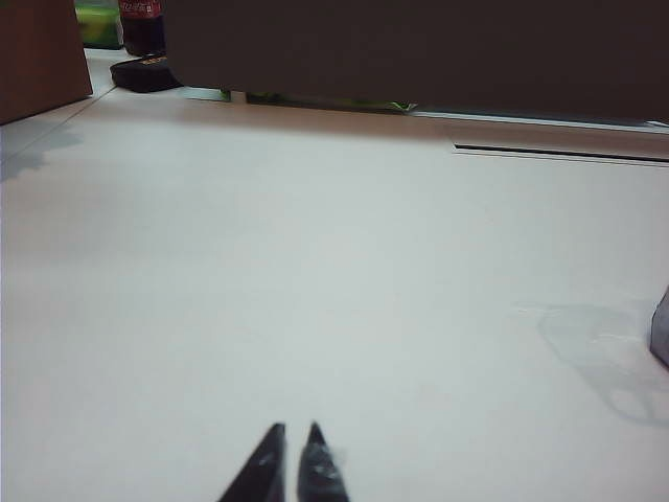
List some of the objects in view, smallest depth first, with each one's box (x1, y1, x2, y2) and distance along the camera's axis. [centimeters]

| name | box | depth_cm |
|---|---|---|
| brown cardboard box | [0, 0, 92, 124] | 65.4 |
| dark brown panel | [166, 0, 669, 120] | 71.9 |
| cola bottle | [119, 0, 165, 56] | 87.6 |
| green plastic container | [75, 4, 123, 49] | 99.5 |

